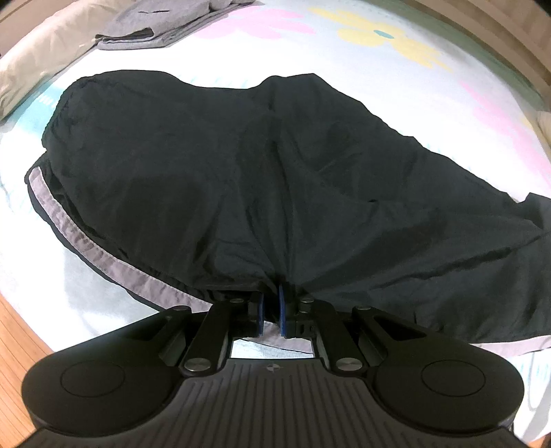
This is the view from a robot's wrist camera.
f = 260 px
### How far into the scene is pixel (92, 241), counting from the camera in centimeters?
The depth is 14.9 centimeters.

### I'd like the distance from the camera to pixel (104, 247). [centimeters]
14.8 centimeters from the camera.

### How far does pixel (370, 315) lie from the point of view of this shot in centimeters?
Its depth is about 8.6 centimeters.

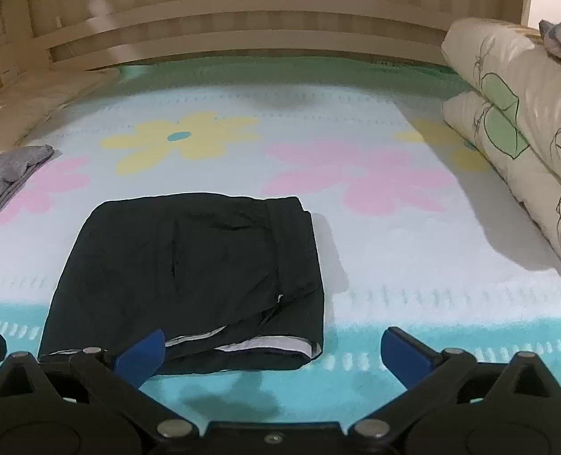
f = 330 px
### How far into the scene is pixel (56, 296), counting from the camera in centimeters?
The depth is 30.5 centimeters.

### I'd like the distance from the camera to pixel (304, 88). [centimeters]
85.6 centimeters from the camera.

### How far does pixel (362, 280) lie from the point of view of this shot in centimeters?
Its depth is about 35.8 centimeters.

